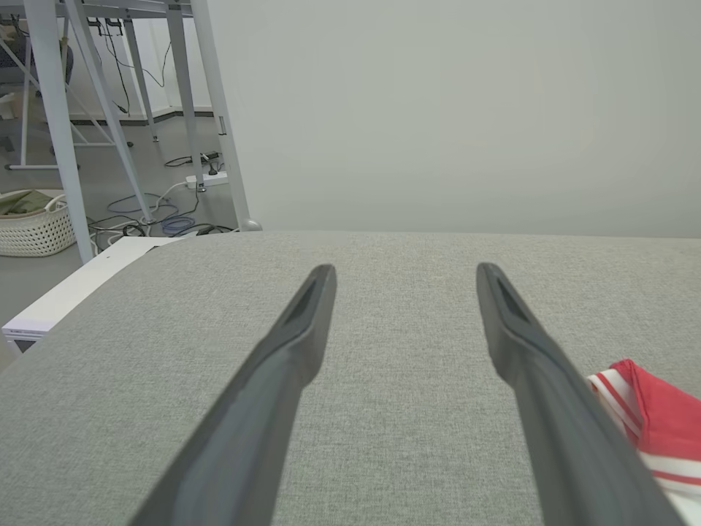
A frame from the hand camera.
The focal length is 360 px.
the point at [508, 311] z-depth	8 centimetres.
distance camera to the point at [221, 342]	31 centimetres.
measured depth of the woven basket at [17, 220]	113 centimetres.
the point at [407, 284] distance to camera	36 centimetres.
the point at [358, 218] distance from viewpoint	74 centimetres.
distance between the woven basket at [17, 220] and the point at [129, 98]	168 centimetres.
